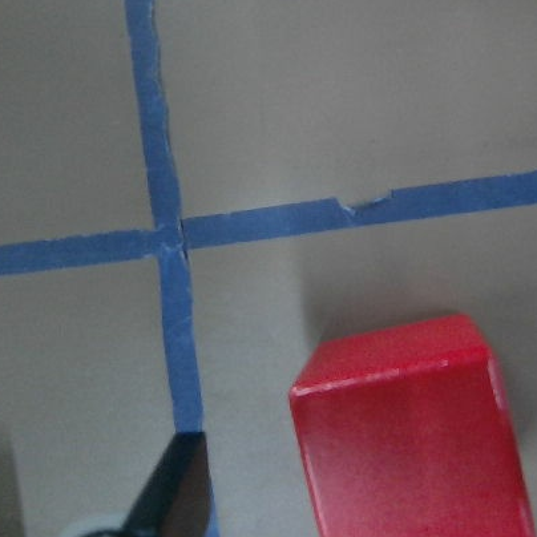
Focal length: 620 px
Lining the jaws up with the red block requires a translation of 0.003 m right and 0.011 m up.
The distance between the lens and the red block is 0.140 m.
